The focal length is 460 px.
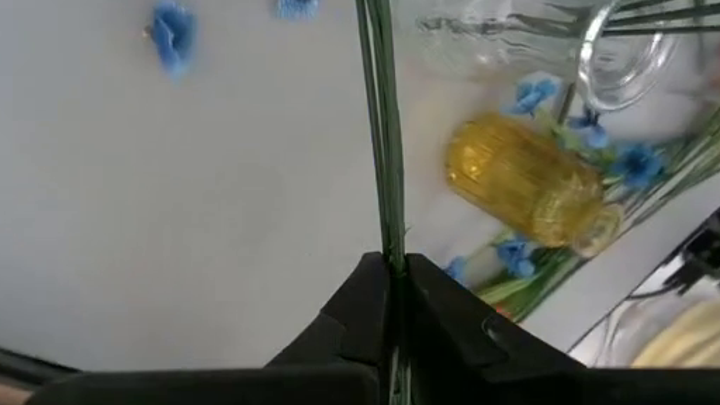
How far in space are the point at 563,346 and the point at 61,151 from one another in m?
0.532

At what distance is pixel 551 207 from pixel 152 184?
0.743ft

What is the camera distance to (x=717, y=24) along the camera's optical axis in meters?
0.381

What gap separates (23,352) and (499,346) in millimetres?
285

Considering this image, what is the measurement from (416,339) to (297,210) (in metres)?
0.211

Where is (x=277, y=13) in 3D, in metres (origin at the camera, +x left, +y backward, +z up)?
(0.042, -0.233, 0.098)

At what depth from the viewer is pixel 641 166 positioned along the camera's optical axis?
334mm

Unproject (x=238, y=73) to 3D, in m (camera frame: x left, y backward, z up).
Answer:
(0.064, -0.237, 0.068)

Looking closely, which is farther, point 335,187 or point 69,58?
point 335,187

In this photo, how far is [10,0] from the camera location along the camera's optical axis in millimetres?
184

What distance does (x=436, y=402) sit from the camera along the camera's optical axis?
0.245ft

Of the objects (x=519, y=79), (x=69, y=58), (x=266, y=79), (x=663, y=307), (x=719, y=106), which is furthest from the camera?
(x=663, y=307)

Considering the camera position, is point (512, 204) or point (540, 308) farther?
point (540, 308)

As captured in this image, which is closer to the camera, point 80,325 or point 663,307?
point 80,325

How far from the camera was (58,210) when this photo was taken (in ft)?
0.739

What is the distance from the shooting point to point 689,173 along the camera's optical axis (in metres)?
0.469

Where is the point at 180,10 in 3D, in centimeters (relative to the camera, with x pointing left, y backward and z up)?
(8.5, -21.3, 9.1)

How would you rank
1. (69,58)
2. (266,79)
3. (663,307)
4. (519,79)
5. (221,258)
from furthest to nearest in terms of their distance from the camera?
(663,307) → (519,79) → (221,258) → (266,79) → (69,58)

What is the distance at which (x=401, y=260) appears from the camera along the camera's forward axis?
3.98 inches

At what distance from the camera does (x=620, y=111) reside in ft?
1.245

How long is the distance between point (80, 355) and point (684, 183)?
1.822 ft

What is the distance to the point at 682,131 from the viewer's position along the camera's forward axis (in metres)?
0.433

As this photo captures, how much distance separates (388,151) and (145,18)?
16.4 centimetres
